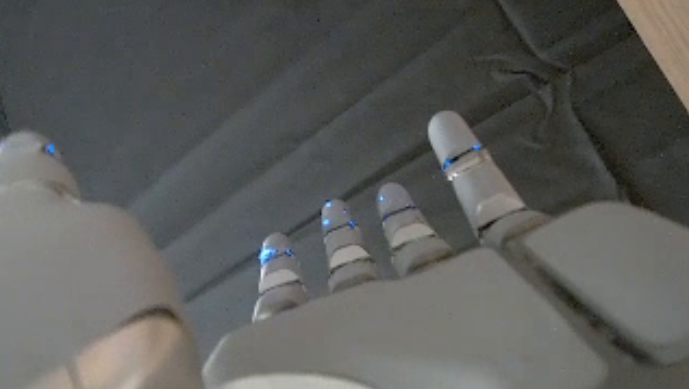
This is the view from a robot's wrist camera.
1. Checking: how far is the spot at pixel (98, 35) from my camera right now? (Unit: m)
Around 0.698 meters.
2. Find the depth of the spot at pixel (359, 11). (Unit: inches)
Around 22.7 inches.
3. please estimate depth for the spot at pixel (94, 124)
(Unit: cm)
Around 70.5 centimeters.
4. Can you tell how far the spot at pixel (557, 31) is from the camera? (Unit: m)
Around 0.525 meters.
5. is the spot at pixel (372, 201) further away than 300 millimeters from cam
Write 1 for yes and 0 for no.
1
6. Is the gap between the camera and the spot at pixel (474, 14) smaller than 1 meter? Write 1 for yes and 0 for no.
1
